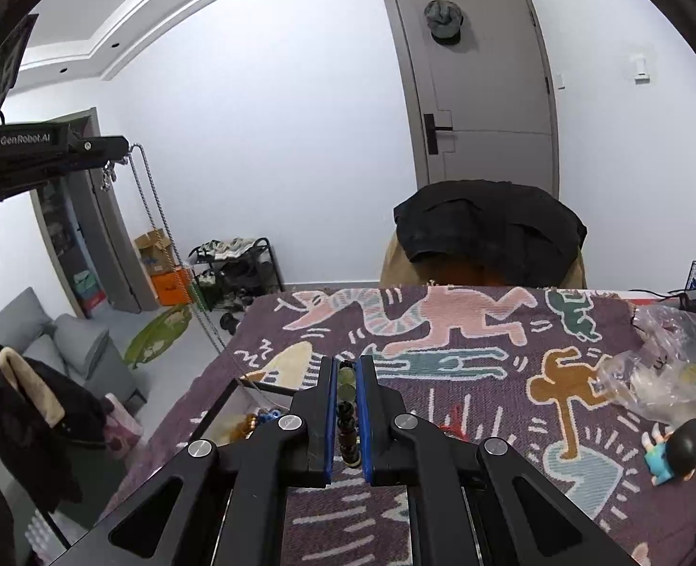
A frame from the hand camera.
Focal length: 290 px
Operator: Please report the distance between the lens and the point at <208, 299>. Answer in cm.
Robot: 211.7 centimetres
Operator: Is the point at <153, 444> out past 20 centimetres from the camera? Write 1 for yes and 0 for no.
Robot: 1
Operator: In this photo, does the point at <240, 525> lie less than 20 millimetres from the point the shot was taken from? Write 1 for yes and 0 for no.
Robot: 0
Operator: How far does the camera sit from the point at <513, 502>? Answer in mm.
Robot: 41 millimetres
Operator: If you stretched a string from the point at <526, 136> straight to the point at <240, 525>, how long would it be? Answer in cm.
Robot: 183.1 centimetres
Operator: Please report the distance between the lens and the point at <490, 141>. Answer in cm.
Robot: 135.4 centimetres
